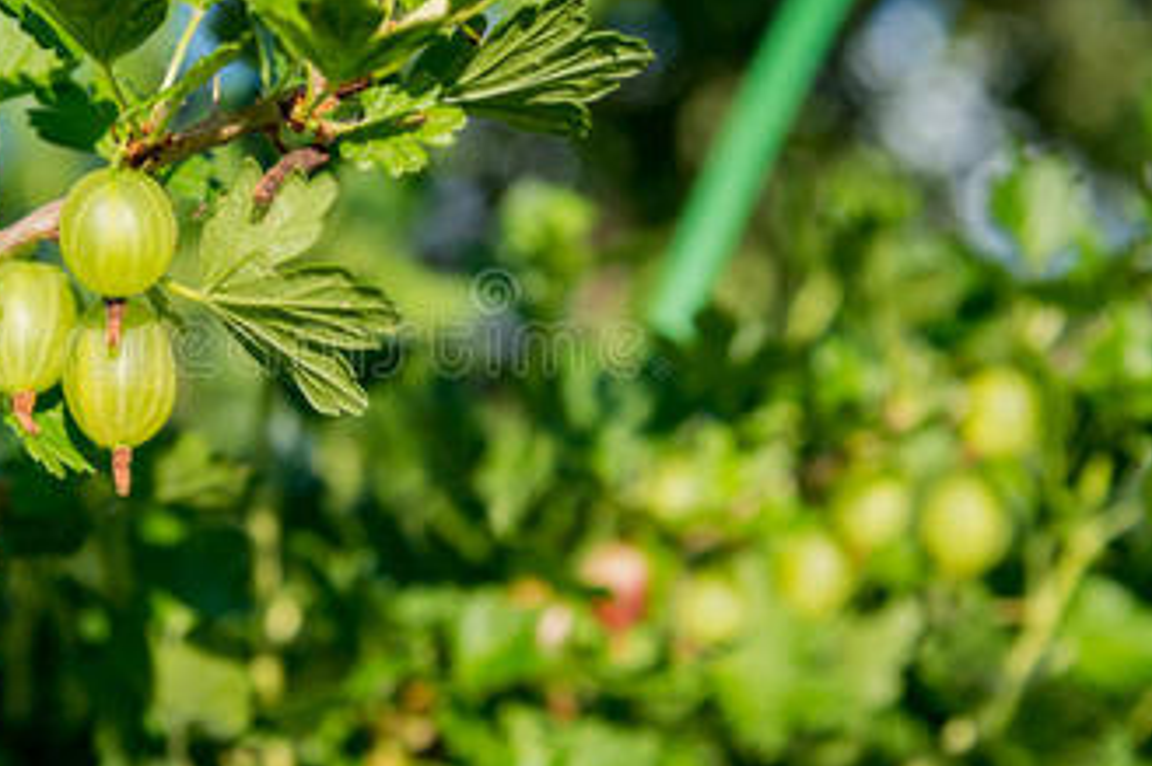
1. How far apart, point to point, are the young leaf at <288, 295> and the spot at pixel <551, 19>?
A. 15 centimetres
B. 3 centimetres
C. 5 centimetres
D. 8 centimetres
C
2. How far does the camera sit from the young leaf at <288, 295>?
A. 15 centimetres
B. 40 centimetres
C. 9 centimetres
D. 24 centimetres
D
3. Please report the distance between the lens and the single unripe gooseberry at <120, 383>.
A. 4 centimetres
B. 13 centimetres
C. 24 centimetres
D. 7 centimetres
C
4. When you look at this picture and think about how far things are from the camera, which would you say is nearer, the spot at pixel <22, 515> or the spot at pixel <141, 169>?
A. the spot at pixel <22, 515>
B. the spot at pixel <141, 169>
B
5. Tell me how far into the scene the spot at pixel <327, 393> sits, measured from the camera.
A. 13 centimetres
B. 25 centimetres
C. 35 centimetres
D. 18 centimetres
B
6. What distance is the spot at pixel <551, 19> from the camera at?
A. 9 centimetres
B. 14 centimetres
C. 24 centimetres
C
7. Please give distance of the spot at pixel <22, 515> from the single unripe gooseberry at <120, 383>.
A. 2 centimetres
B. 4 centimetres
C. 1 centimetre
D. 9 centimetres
D
